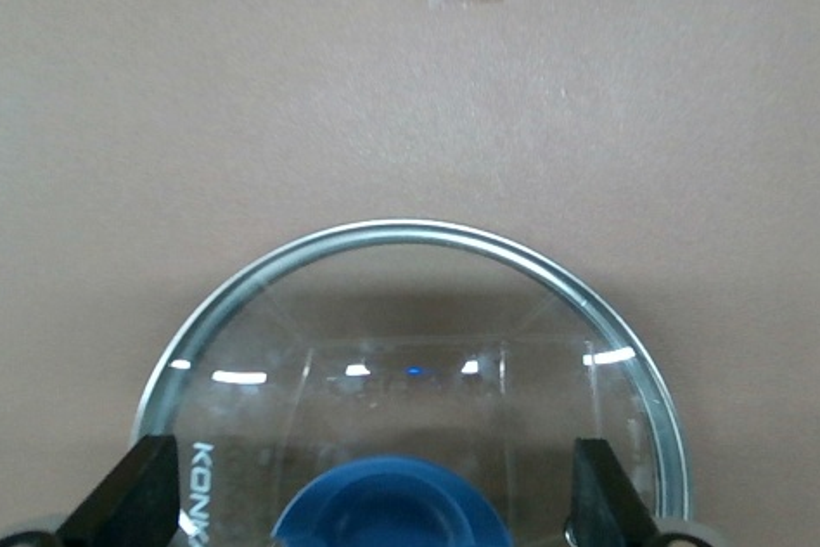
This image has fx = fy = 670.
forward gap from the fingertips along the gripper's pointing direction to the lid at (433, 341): 4.4 cm
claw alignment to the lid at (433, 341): right 1.4 cm / up 1.4 cm
